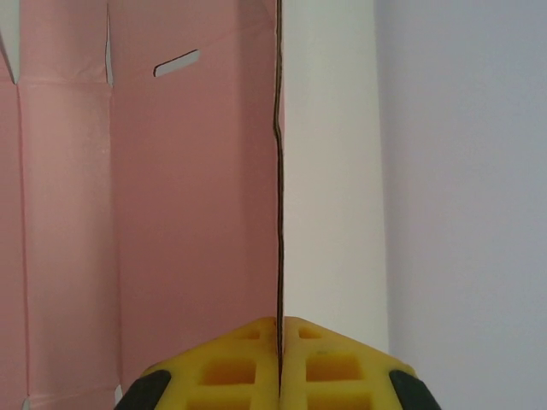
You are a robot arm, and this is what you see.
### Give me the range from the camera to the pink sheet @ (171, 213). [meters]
Approximately 0.17 meters.

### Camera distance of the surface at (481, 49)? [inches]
It's about 17 inches away.

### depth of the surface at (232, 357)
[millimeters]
Its depth is about 71 millimeters.

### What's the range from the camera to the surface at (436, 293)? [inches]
20 inches or so.

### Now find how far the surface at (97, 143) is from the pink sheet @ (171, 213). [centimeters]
5 centimeters or so.

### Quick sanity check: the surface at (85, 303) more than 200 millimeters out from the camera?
No

